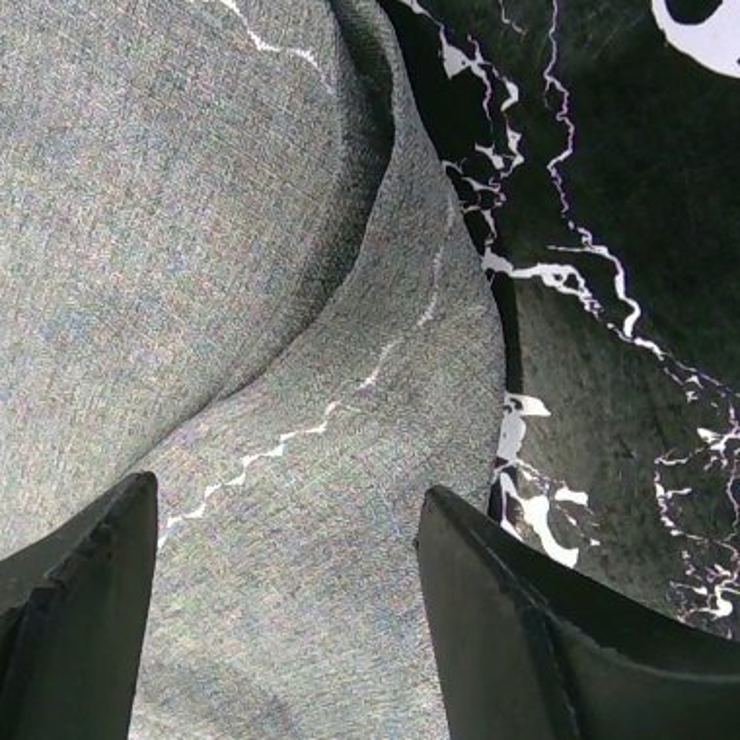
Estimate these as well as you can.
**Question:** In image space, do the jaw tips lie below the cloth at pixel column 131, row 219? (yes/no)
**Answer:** Yes.

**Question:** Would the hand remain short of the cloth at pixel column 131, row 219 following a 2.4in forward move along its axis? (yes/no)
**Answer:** Yes.

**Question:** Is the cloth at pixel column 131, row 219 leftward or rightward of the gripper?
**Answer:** It's left for the cloth at pixel column 131, row 219.

